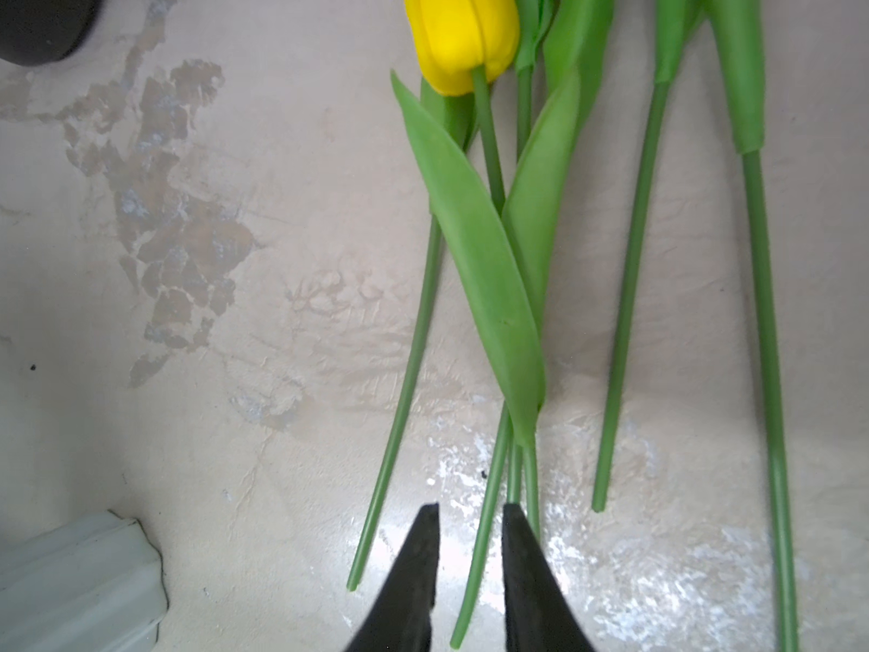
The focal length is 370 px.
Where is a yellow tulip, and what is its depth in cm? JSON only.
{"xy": [467, 32], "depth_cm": 11.0}
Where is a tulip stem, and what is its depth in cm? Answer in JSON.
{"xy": [623, 331], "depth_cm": 13.8}
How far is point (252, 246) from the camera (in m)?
0.187
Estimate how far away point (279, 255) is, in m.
0.183
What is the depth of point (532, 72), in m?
0.132
